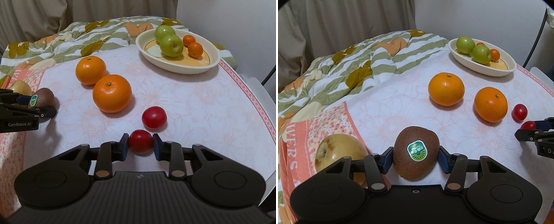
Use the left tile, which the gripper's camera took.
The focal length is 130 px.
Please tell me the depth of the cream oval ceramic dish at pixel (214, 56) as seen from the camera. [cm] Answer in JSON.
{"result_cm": 25.7}
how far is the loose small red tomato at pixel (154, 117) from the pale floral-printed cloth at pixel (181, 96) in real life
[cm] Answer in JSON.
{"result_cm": 7.9}
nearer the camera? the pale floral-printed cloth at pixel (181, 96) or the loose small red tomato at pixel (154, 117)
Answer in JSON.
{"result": "loose small red tomato"}
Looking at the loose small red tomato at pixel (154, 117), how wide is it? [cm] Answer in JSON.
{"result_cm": 3.4}
